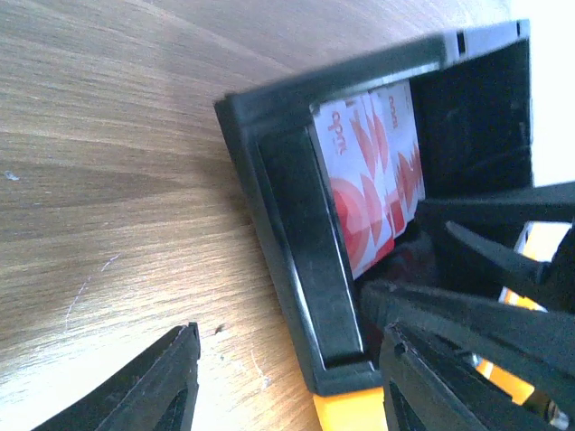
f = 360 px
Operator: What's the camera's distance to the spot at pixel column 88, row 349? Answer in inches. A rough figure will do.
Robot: The spot at pixel column 88, row 349 sits about 4 inches away.
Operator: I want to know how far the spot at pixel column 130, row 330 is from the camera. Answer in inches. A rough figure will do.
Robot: 5 inches.
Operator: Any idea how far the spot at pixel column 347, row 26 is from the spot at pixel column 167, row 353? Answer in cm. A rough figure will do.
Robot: I get 20 centimetres.
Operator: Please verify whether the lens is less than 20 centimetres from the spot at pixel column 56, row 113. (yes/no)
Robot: yes
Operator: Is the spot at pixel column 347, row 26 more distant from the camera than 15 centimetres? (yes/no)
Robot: yes
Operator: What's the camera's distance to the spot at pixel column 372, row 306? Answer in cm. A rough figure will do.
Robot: Estimated at 13 centimetres.
